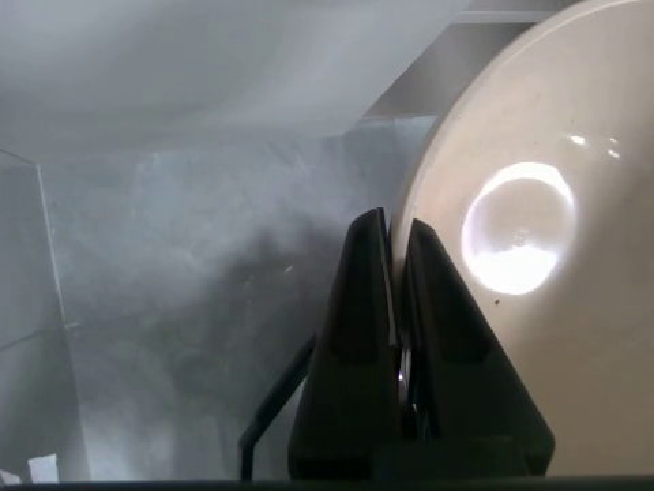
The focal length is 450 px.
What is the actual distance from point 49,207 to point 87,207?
0.046m

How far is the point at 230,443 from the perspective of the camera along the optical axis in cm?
70.9

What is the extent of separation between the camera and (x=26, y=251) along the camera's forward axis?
1.885 ft

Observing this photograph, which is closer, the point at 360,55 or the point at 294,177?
the point at 360,55

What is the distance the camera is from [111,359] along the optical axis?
666mm

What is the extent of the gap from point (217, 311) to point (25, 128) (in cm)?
35.4

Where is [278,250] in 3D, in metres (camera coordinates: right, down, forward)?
(-0.075, 0.008, 0.718)

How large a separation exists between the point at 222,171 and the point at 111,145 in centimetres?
17.5

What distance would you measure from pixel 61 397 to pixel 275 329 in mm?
298

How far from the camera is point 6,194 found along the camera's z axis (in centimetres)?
54.7

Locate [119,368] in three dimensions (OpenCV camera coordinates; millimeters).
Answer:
(-303, 181, 669)

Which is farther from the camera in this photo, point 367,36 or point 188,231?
point 188,231

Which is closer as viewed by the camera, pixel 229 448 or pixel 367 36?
pixel 367 36

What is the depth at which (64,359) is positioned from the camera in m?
0.630

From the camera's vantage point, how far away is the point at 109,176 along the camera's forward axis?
660 millimetres

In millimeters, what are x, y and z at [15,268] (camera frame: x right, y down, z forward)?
(-365, 27, 546)

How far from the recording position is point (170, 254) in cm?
68.4

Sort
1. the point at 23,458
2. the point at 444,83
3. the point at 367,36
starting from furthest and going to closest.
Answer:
the point at 444,83 > the point at 23,458 > the point at 367,36

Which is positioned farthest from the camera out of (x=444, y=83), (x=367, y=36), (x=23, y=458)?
(x=444, y=83)

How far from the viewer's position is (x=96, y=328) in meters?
0.662

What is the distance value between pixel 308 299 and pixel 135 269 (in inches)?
10.33

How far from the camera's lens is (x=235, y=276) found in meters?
0.704

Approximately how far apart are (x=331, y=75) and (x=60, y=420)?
0.551 metres
